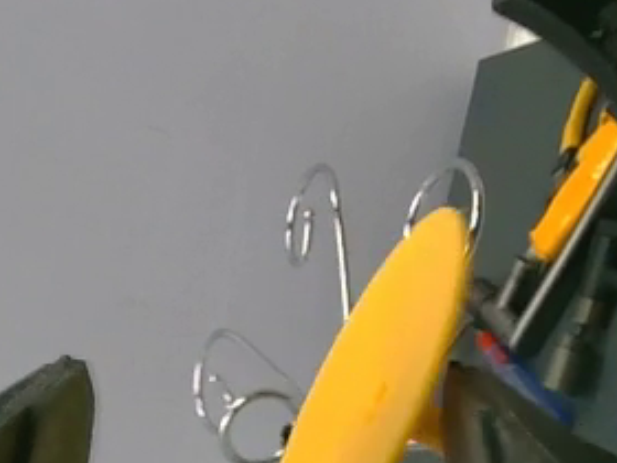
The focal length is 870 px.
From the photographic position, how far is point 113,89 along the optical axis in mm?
715

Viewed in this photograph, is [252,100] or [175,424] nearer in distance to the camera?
[175,424]

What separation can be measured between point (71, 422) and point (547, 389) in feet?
1.76

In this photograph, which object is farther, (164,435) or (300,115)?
(300,115)

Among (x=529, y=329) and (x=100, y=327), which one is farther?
(x=100, y=327)

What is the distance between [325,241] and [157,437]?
0.751ft

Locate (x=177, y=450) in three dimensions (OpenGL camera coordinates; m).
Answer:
(-0.109, -0.182, -0.708)

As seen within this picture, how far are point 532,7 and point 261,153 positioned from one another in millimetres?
541

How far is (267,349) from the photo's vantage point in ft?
2.47

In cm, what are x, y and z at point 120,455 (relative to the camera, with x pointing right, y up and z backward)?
(-15.2, -18.1, -68.7)

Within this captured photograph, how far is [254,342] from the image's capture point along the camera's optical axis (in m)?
0.75

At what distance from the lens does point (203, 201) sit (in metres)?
0.74

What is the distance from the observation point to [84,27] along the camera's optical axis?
709mm

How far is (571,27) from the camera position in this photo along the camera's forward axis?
0.24 metres

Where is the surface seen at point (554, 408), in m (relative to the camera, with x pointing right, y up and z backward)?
(0.174, -0.126, -0.605)

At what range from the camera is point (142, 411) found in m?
0.70

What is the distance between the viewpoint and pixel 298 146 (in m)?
0.79

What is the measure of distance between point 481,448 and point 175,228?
0.63m

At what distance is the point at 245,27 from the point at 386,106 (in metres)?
0.15

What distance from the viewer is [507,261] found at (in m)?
0.72

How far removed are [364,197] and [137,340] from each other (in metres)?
0.25

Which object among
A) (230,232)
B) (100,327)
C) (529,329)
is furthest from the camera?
(230,232)

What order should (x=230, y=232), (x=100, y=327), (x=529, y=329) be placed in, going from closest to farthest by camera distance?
(x=529, y=329)
(x=100, y=327)
(x=230, y=232)
